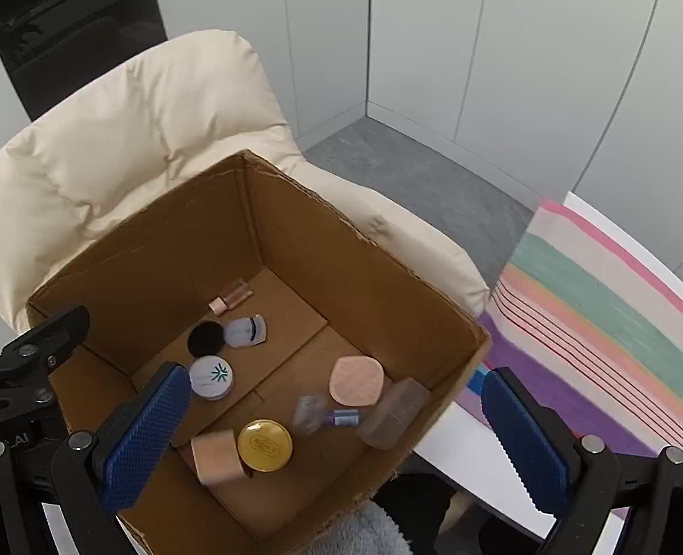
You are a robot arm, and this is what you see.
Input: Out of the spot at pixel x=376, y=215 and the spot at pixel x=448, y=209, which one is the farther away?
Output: spot at pixel x=448, y=209
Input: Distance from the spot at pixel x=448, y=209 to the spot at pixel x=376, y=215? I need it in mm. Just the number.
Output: 808
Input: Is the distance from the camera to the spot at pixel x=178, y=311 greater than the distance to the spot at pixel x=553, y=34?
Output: no
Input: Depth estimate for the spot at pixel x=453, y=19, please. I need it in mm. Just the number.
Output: 831
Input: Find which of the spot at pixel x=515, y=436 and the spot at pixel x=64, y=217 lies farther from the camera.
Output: spot at pixel x=64, y=217
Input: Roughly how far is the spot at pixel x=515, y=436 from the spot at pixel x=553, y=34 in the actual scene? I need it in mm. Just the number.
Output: 1055
